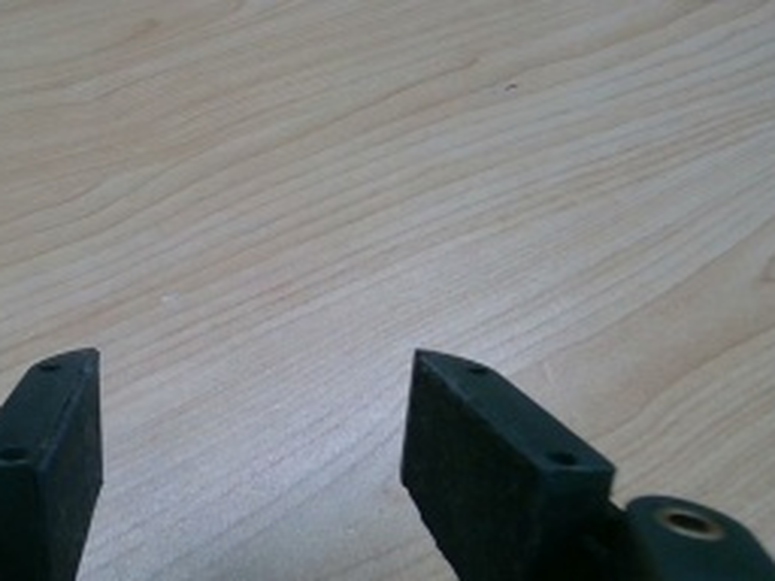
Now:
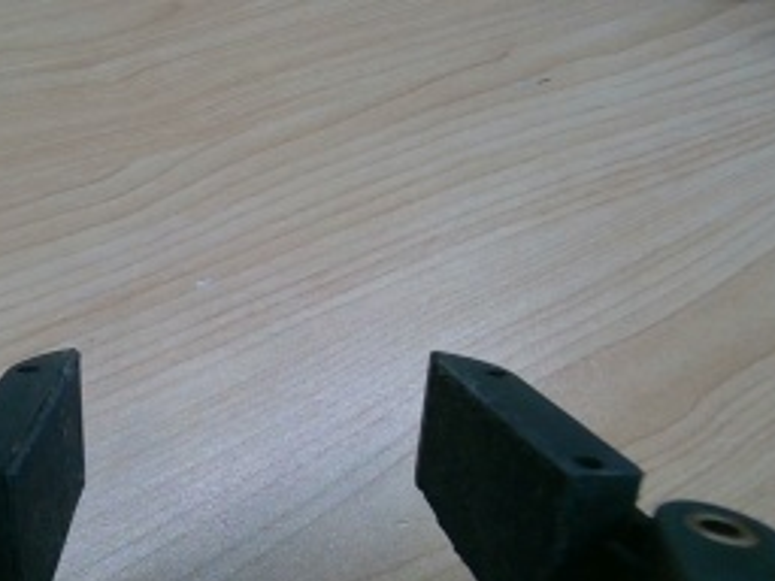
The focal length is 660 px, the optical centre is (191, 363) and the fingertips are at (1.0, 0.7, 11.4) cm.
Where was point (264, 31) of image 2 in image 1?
[237, 46]
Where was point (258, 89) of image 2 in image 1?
[229, 104]
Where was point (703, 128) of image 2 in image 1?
[667, 130]
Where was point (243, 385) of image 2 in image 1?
[204, 397]
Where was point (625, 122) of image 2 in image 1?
[590, 126]
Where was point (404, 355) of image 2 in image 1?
[361, 364]
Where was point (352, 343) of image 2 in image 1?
[311, 353]
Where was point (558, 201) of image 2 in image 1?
[519, 207]
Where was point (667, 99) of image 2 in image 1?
[633, 101]
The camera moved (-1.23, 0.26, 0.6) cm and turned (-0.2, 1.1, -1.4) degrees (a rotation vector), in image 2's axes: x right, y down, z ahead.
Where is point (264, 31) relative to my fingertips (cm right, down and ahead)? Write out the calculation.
In image 1: (237, 46)
Lens distortion: small
Corrected for the turn = (237, 46) rotated by (0.2, -1.1, 1.4) degrees = (232, 45)
Parallax in x = 232 - 264 = -32 px
Pixels from centre = 232 - 191 = 41 px
Depth = (focal length · move right - pixels from centre · move ahead) / parallax = (660 · (-1.23) - 41 · 0.6) / (-32) = (-811.8 - 24.6) / (-32) = -836.4 / (-32) = 26.1 cm
Right of the camera = (x - centre x) · depth / focal length = (264 - 191) · 26.1 / 660 = 2.9 cm
Down from the camera = (y - centre y) · depth / focal length = (31 - 363) · 26.1 / 660 = -13.1 cm
From the fingertips = (right, down, depth) - fingertips = (2.9, -13.1, 26.1) - (1.0, 0.7, 11.4) = (1.9, -13.8, 14.7) cm
Between the fingers? no
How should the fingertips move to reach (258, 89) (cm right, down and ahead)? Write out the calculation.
In image 1: (229, 104)
Lens distortion: small
Corrected for the turn = (229, 104) rotated by (0.2, -1.1, 1.4) degrees = (223, 102)
Parallax in x = 223 - 258 = -35 px
Pixels from centre = 223 - 191 = 32 px
Depth = (focal length · move right - pixels from centre · move ahead) / parallax = (660 · (-1.23) - 32 · 0.6) / (-35) = (-811.8 - 19.2) / (-35) = -831 / (-35) = 23.7 cm
Right of the camera = (x - centre x) · depth / focal length = (258 - 191) · 23.7 / 660 = 2.4 cm
Down from the camera = (y - centre y) · depth / focal length = (89 - 363) · 23.7 / 660 = -9.8 cm
From the fingertips = (right, down, depth) - fingertips = (2.4, -9.8, 23.7) - (1.0, 0.7, 11.4) = (1.4, -10.5, 12.3) cm
Between the fingers? no
